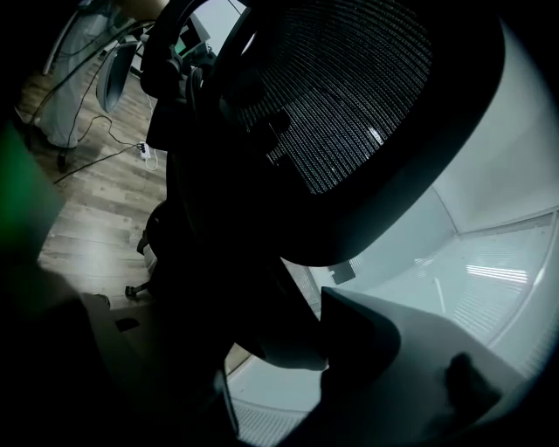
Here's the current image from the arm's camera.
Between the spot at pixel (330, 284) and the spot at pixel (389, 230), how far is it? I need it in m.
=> 0.91 metres
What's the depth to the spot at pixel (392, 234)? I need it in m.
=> 1.23 metres
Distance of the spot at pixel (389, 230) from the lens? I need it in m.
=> 1.26 metres
